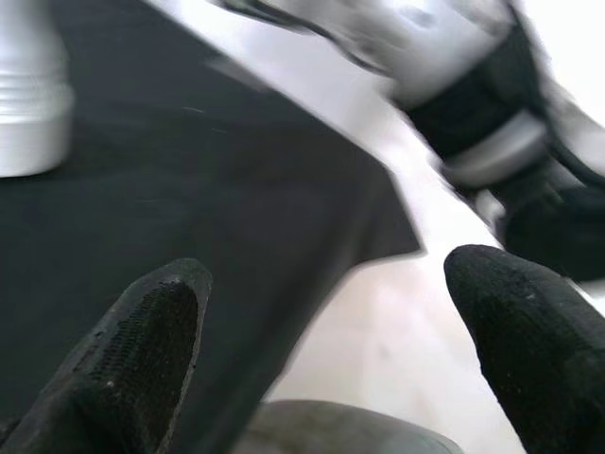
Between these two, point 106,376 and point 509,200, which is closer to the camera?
point 106,376

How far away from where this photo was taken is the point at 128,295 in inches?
3.08

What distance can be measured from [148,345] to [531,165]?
17.5 centimetres

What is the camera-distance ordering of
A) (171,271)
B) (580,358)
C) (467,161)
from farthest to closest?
(467,161), (171,271), (580,358)

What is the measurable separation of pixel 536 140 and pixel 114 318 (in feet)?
0.577

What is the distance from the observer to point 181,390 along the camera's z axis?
0.289ft

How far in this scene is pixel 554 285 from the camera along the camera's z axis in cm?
7.2

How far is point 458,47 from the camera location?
0.155 metres

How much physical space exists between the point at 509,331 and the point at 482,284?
0.043ft

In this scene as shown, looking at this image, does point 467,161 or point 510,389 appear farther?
point 467,161

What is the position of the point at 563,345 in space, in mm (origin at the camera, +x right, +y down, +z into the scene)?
(42, 19, 62)

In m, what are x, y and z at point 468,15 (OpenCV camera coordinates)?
(0.065, -0.085, 0.151)

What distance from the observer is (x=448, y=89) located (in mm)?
165

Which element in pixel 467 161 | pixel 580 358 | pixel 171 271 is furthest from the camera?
pixel 467 161

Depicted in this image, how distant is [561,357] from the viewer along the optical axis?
0.062 m

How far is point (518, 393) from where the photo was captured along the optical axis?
0.070 metres

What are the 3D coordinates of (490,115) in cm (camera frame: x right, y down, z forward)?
(8.1, -5.0, 16.8)

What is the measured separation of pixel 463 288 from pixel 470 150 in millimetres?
112

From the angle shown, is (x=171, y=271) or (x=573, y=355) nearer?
(x=573, y=355)

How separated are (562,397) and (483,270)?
31mm

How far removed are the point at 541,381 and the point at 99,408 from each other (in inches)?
2.80

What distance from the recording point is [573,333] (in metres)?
0.062

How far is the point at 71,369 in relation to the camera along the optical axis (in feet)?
0.204
